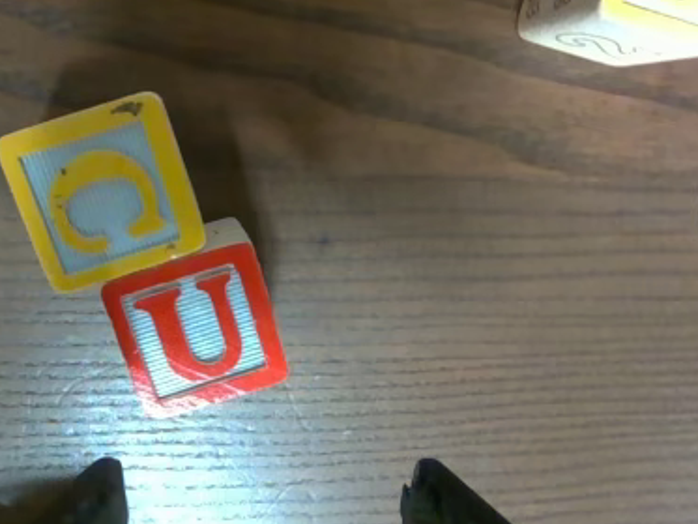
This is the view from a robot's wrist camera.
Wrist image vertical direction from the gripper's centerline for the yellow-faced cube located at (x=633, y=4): up
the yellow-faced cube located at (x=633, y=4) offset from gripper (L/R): right: 7 cm
